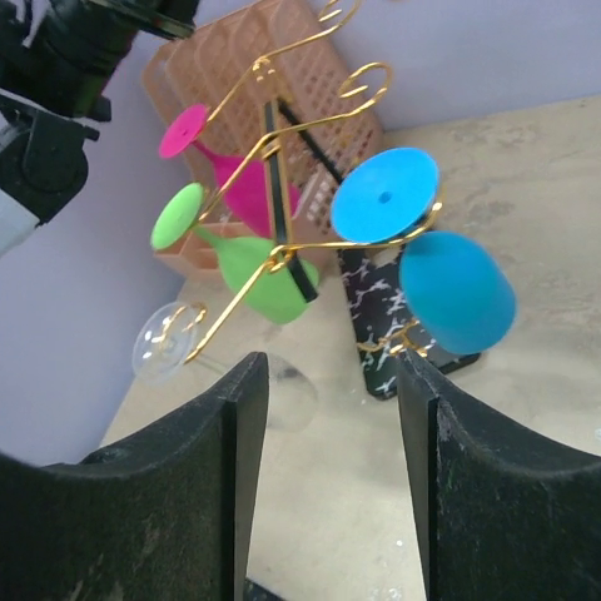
the way the blue cup at x=458, y=293 has to move sideways to be horizontally centred in the shot: left.
Vertical direction in the photo, the disc at x=390, y=193 to the blue cup at x=458, y=293: down.
Side of the gripper the disc at x=390, y=193 is on (as seen in the image): right
